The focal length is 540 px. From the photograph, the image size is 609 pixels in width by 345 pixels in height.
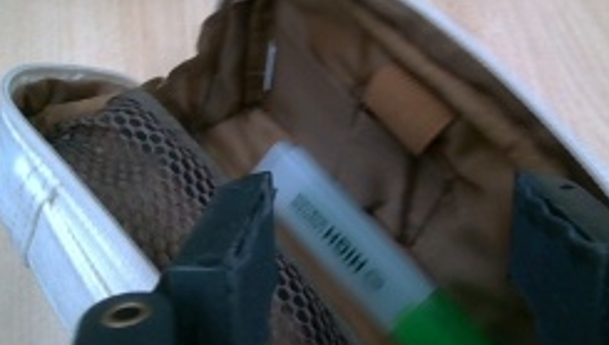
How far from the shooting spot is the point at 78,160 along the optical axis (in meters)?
0.159

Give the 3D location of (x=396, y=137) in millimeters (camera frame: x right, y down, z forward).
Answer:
(28, -10, 160)

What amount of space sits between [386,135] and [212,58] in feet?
0.244

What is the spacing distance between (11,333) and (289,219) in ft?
0.353

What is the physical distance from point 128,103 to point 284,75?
0.056m

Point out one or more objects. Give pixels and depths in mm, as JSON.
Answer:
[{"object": "open white pouch", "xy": [55, 212], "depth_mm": 136}, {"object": "green-capped marker", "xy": [381, 264], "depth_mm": 193}]

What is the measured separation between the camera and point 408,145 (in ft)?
0.507

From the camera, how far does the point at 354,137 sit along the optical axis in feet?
0.600

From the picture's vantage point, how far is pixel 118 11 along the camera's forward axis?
271mm

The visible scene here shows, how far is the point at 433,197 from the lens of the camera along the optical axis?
0.167 m

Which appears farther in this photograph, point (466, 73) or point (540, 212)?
point (466, 73)

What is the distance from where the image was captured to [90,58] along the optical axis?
25.8 cm

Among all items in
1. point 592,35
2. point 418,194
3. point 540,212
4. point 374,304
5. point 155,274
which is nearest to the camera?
point 540,212

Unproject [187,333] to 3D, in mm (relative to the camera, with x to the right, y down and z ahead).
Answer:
(-15, 21, 73)

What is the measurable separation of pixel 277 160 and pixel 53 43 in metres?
0.128

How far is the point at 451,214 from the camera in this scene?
0.165 m

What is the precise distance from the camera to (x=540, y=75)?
25.7 cm

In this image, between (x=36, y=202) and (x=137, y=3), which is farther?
(x=137, y=3)
